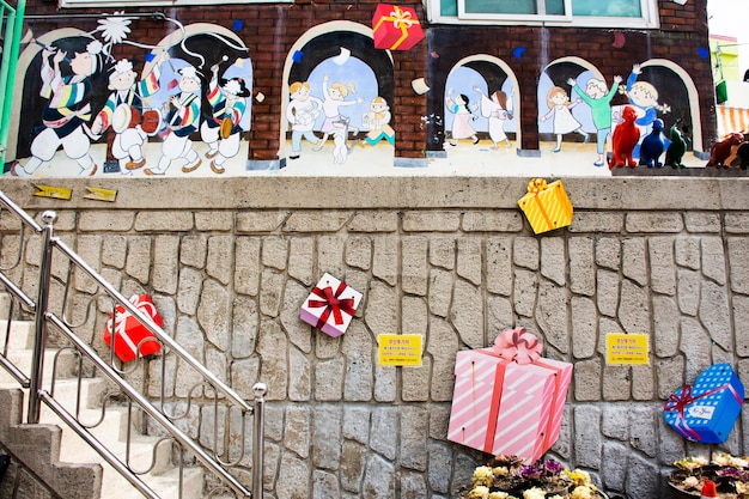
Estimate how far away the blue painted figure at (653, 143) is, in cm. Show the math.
Edges: (656, 118), (654, 167)
Real size ≈ 32.0 cm
Size in pixels = √((656 - 654)² + (167 - 118)²) = 49 px
Focal length ≈ 520 px
Depth = focal length · real size / size in pixels = 520 · 32.0 / 49 = 339.6 cm
